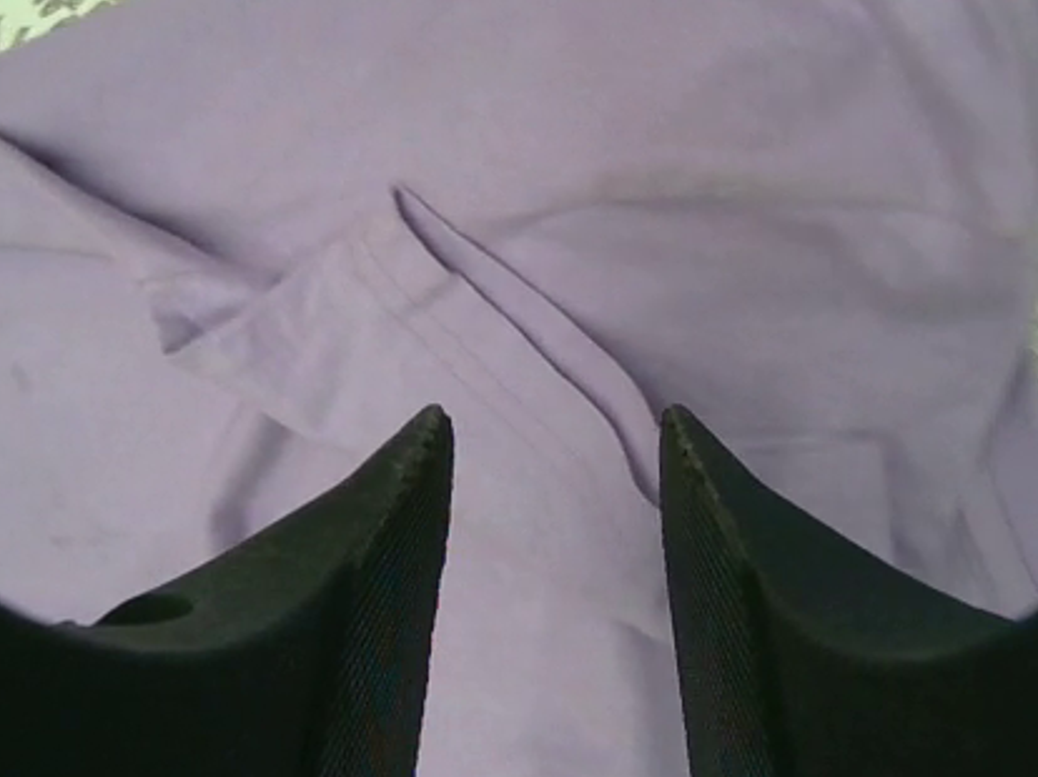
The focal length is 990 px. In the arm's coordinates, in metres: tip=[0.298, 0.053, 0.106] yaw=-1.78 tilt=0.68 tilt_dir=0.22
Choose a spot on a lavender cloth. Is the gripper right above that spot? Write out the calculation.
Lavender cloth: pixel (653, 114)
Spot straight below the gripper: (653, 318)
Gap right in the image ≈ -0.001 m
Gap up in the image ≈ 0.043 m
Image right, in the arm's axes = (cos(yaw), sin(yaw)) = (cos(-1.78), sin(-1.78)) = (-0.208, -0.978)
Image up, in the arm's axes = (-sin(yaw), cos(yaw)) = (0.978, -0.208)
Move = gap right * image right + gap up * image up = -0.001 * (-0.208, -0.978) + 0.043 * (0.978, -0.208) = (0.042, -0.008) m
New position = tip + move = (0.298, 0.053) + (0.042, -0.008) = (0.340, 0.045) m
Distance to move = sqrt(0.042^2 + (-0.008)^2) = 0.043 m
Lined up (within 0.02 m)? 0.043 >= 0.02, so no
